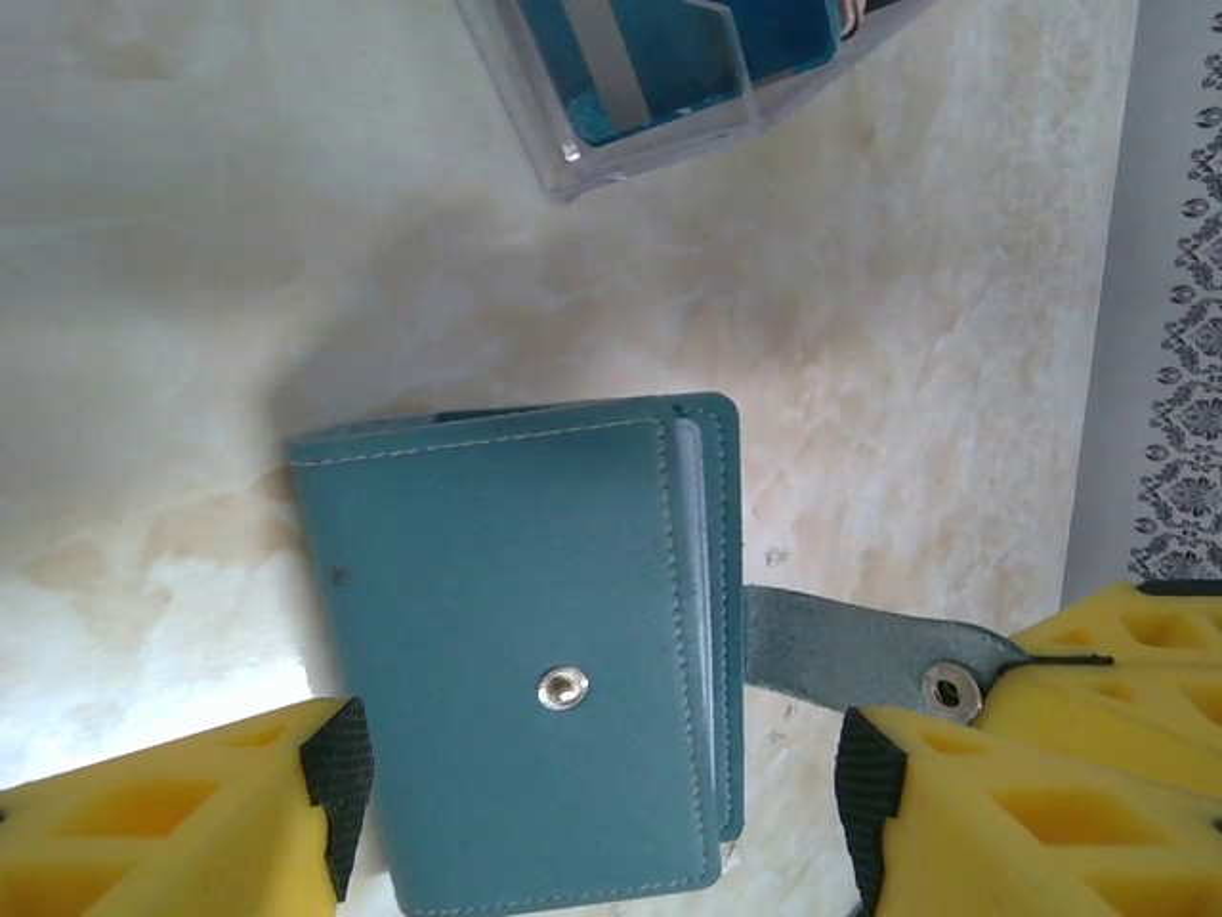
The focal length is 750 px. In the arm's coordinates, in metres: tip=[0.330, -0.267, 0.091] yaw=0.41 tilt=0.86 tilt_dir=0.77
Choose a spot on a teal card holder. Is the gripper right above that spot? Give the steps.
Teal card holder: pixel (516, 650)
Where the gripper would land: (362, 617)
Offset right in the image ≈ 0.021 m
Offset up in the image ≈ -0.008 m
Image right, in the arm's axes = (cos(yaw), sin(yaw)) = (cos(0.41), sin(0.41)) = (0.917, 0.399)
Image up, in the arm's axes = (-sin(yaw), cos(yaw)) = (-0.399, 0.917)
Move = offset right * image right + offset up * image up = 0.021 * (0.917, 0.399) + (-0.008) * (-0.399, 0.917) = (0.022, 0.001) m
New position = tip + move = (0.330, -0.267) + (0.022, 0.001) = (0.352, -0.266) m
Distance to move = sqrt(0.022^2 + 0.001^2) = 0.022 m
Lined up (within 0.02 m)? 0.022 >= 0.02, so no
